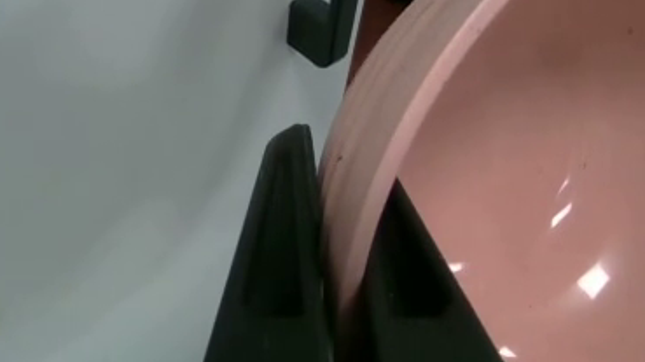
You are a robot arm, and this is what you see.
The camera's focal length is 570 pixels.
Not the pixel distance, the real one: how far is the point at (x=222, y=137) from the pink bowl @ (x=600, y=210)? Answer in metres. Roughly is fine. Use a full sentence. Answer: The real-world distance between the point at (x=222, y=137) and the pink bowl @ (x=600, y=210) is approximately 0.12 meters.
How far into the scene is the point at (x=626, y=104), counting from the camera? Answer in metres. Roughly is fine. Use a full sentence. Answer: From the lens, the point at (x=626, y=104) is about 0.16 meters away.
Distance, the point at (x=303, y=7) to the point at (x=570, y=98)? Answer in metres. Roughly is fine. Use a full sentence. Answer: A straight line from the point at (x=303, y=7) to the point at (x=570, y=98) would be 0.09 meters long.
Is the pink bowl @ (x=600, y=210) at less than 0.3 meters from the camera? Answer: Yes
